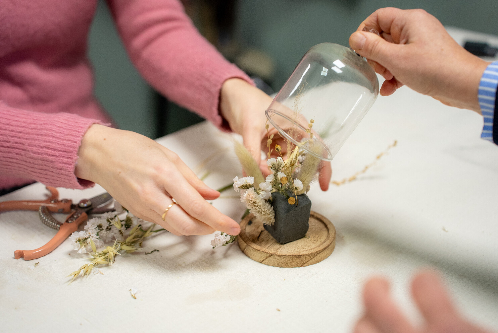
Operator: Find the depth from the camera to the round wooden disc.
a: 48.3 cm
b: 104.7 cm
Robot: a
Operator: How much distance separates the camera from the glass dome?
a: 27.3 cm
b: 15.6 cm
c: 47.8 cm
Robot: c
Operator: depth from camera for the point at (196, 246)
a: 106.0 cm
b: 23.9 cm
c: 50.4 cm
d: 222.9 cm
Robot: c
